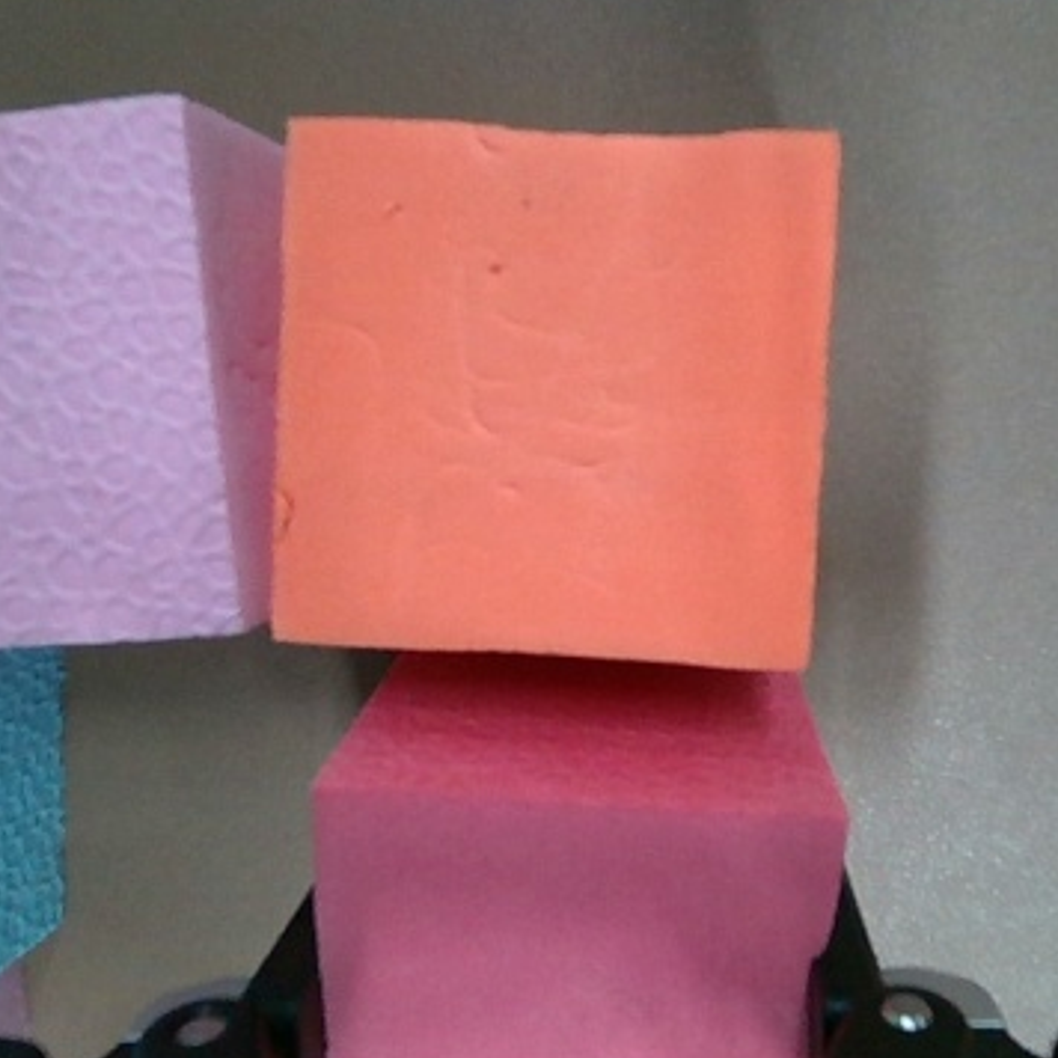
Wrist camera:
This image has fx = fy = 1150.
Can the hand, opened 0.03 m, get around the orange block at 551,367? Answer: no
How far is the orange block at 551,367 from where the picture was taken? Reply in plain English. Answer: The orange block at 551,367 has a depth from the camera of 0.126 m.
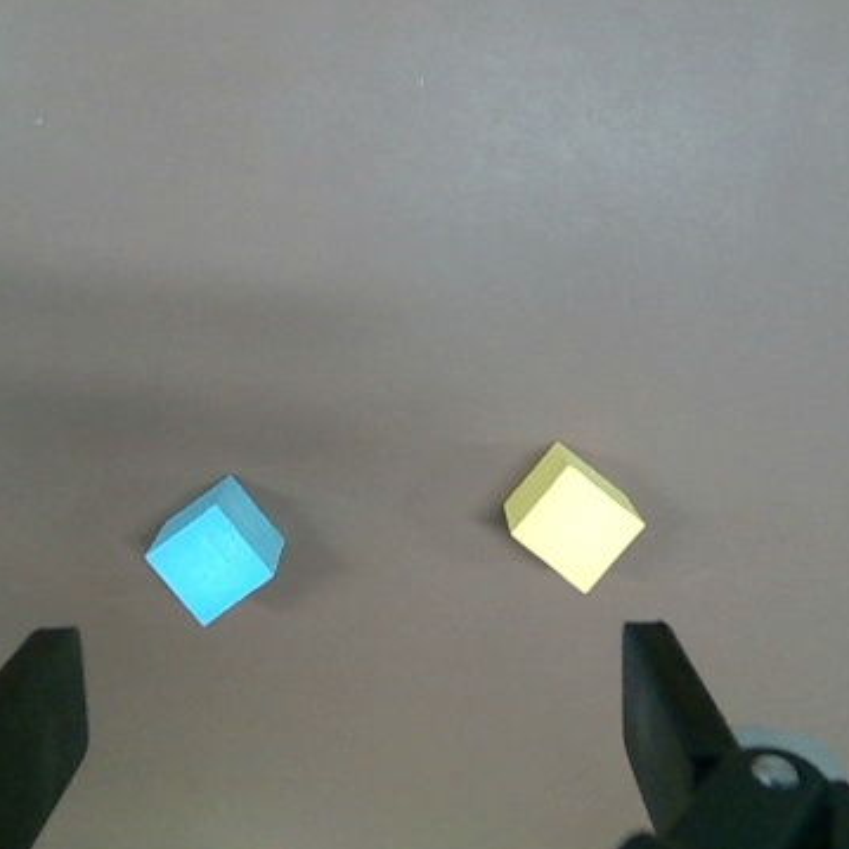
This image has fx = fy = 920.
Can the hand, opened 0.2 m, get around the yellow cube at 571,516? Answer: yes
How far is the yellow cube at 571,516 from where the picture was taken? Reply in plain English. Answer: The yellow cube at 571,516 has a depth from the camera of 0.573 m.
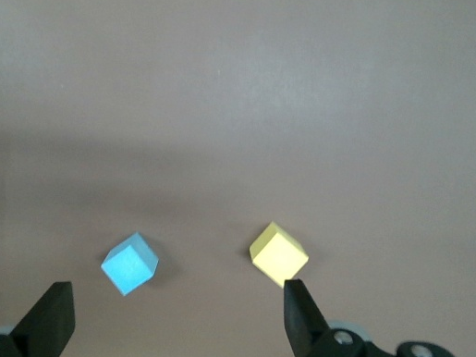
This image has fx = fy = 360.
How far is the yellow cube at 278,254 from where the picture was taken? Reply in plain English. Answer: The yellow cube at 278,254 has a depth from the camera of 0.535 m.
